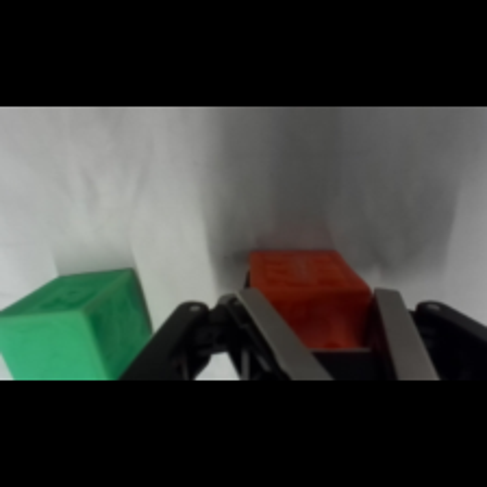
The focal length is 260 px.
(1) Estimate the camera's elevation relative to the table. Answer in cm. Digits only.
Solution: 15.2
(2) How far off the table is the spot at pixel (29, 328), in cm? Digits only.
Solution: 4.9
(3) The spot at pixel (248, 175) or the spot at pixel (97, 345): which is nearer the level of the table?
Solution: spot at pixel (248, 175)
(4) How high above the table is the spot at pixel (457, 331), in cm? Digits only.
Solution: 6.5
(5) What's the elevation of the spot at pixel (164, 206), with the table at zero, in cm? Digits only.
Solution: 0.0
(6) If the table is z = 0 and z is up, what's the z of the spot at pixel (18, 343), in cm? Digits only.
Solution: 4.9
